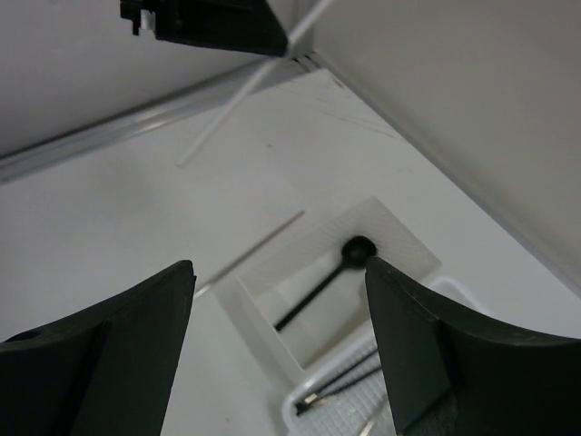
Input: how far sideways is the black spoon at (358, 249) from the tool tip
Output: Right by 9.4 cm
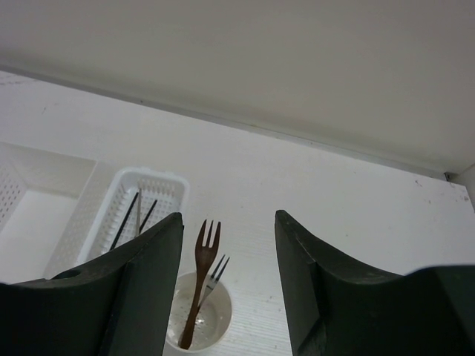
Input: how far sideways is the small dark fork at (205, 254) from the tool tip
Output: Left by 3.0 cm
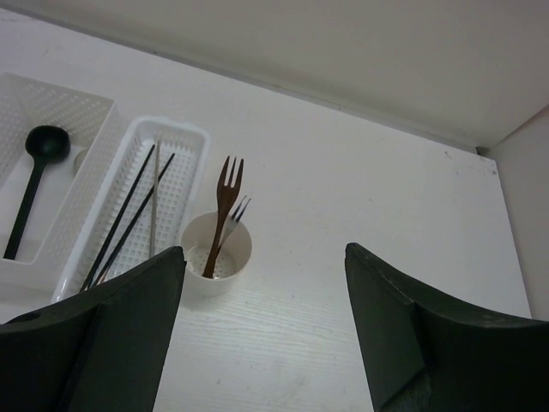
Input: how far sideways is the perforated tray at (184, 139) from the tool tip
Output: Left by 12.1 cm
